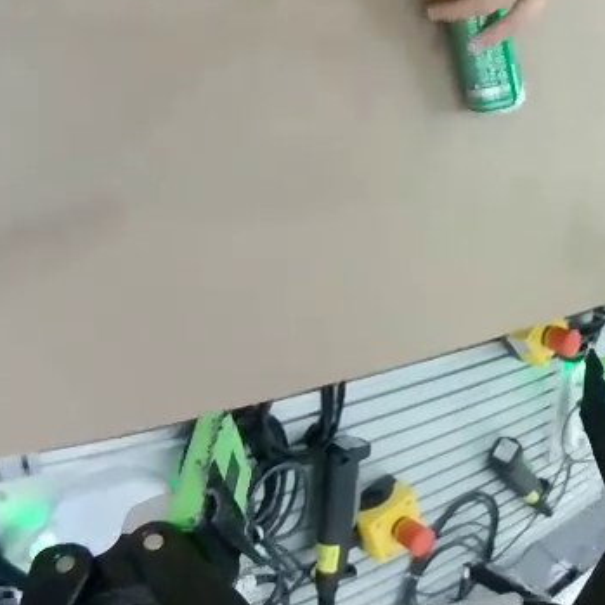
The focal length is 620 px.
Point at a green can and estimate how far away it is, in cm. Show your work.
Location: (493, 84)
Opposite edges: (475, 18), (499, 111)
Span in the image = √((499 − 475)² + (111 − 18)²) = 96 px
Actual span ≈ 8.3 cm
Depth = focal length × actual span ÷ span in the image = 620 × 8.3 ÷ 96 = 53.6 cm
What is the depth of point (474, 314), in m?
0.615
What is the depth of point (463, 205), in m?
0.575
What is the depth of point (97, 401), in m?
0.383
